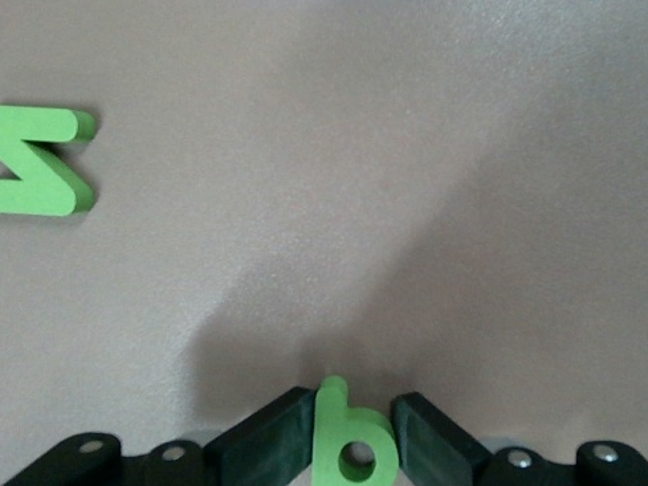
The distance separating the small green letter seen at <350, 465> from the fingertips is 19 millimetres.
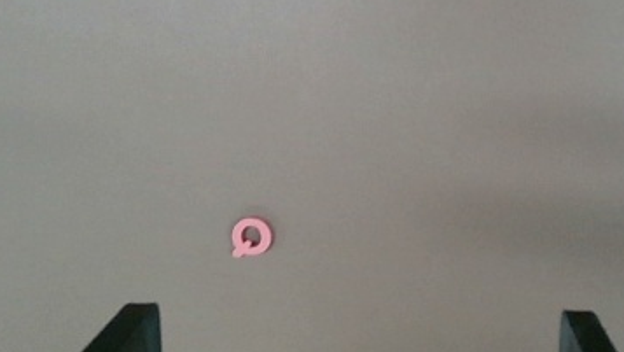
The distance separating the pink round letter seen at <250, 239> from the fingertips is 432 millimetres.
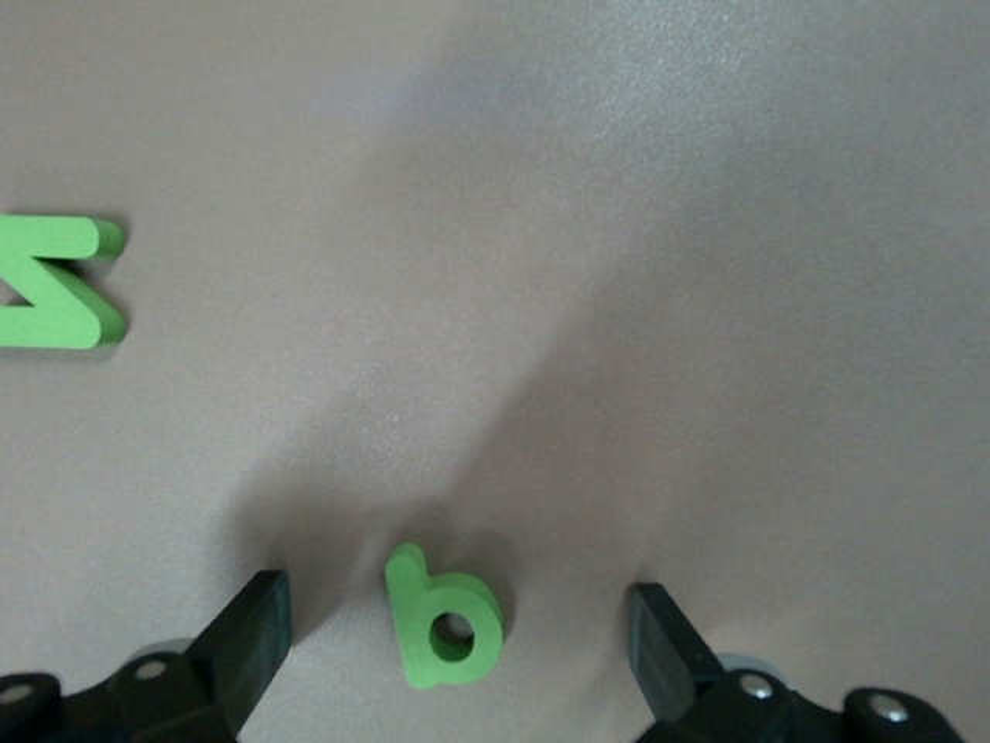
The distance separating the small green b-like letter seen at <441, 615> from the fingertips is 21 millimetres.
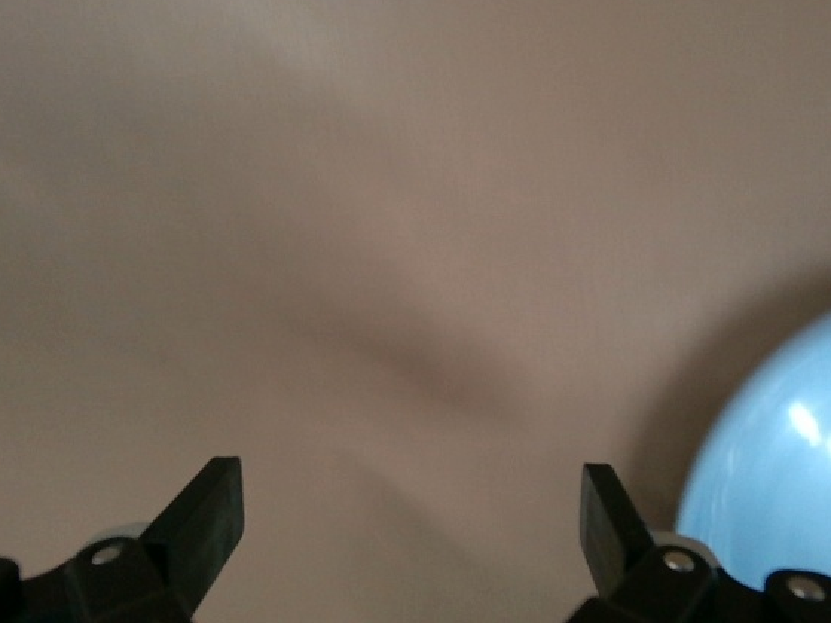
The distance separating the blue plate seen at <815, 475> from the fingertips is 151 millimetres.
